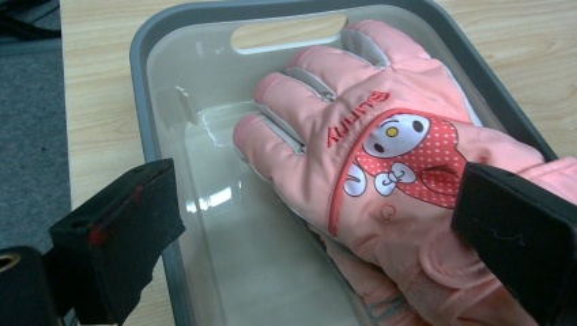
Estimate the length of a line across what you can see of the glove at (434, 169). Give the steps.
Real size ≈ 7.0 cm
Opposite edges: (345, 246), (484, 128)
Size in the image = √((484 - 345)² + (246 - 128)²) = 182 px
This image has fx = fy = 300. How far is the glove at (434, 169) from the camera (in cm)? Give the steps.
Depth = focal length × real size / size in the image = 300 × 7.0 / 182 = 11.5 cm
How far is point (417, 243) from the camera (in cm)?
9.7
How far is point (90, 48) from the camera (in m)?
0.250
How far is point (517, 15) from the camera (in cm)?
36.2
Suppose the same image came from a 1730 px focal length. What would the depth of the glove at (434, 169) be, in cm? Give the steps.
Depth = focal length × real size / size in the image = 1730 × 7.0 / 182 = 66.5 cm
